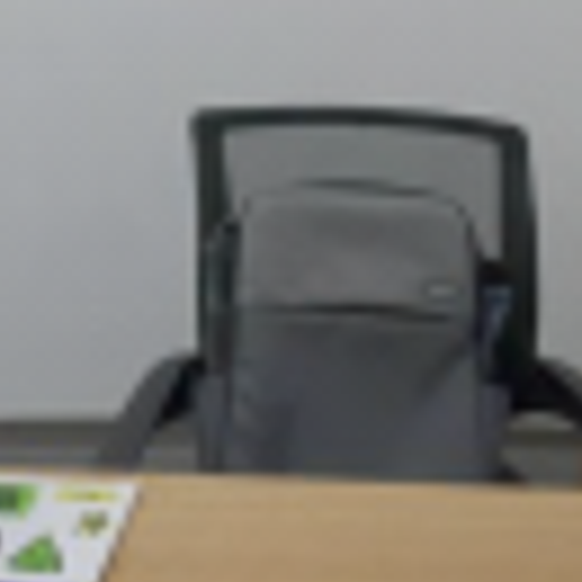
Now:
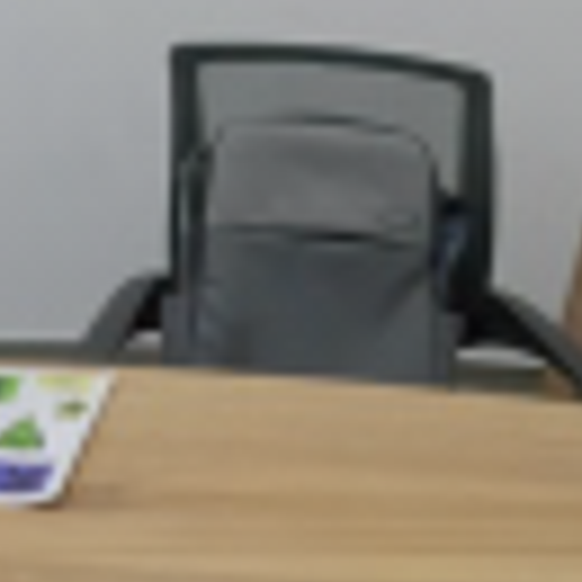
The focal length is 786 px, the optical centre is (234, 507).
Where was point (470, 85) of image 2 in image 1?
[504, 139]
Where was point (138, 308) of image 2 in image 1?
[167, 397]
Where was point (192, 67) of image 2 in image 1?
[216, 133]
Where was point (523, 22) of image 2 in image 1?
[553, 69]
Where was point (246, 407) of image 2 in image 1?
[283, 516]
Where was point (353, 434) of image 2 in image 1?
[401, 543]
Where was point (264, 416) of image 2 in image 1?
[302, 526]
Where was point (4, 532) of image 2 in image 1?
out of view
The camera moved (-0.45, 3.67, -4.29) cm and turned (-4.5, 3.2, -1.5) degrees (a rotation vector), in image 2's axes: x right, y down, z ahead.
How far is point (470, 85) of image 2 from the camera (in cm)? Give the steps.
Match in image 1: (504, 139)
Lens distortion: too large to triangulate
Depth ≈ 89.3 cm
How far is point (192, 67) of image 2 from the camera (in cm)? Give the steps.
Match in image 1: (216, 133)
Lens distortion: too large to triangulate
Depth ≈ 88.1 cm
